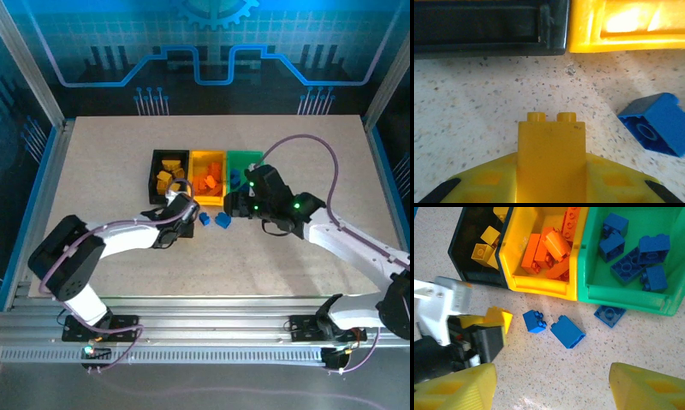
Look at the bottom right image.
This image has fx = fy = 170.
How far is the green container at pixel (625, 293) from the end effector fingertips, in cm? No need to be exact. 16 cm.
